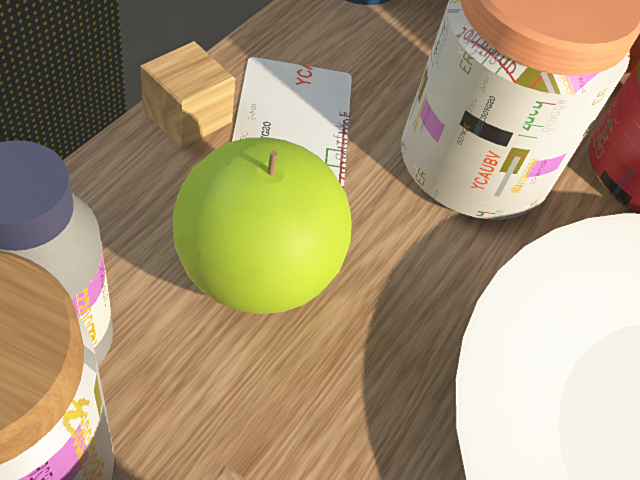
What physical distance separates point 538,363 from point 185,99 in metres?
0.182

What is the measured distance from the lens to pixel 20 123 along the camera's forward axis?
86.5 centimetres

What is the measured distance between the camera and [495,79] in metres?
0.284

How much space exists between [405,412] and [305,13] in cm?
23.4

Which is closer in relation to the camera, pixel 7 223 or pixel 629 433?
pixel 7 223

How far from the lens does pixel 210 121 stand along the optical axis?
34.7cm

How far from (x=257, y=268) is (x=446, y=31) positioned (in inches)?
4.84

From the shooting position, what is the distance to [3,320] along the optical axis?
0.182 m

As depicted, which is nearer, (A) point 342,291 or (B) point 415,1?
(A) point 342,291

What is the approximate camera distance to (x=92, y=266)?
0.236 meters

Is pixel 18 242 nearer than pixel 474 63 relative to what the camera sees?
Yes

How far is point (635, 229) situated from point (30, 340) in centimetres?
26.1

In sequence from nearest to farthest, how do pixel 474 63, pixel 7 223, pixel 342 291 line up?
1. pixel 7 223
2. pixel 474 63
3. pixel 342 291

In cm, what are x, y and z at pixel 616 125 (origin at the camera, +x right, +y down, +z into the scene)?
(13.9, -5.4, 35.5)

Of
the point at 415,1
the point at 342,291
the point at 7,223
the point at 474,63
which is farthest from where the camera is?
the point at 415,1

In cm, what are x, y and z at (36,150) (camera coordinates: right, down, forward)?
(-8.2, -2.6, 21.9)

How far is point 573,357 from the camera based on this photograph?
30.9cm

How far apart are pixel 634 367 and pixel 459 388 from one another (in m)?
0.087

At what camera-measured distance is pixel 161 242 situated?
12.45 inches

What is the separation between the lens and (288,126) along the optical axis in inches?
14.36

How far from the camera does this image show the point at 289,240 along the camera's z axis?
259mm

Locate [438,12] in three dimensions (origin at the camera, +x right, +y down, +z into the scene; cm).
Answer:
(6.8, -13.1, 43.6)

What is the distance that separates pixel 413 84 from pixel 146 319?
0.629 ft
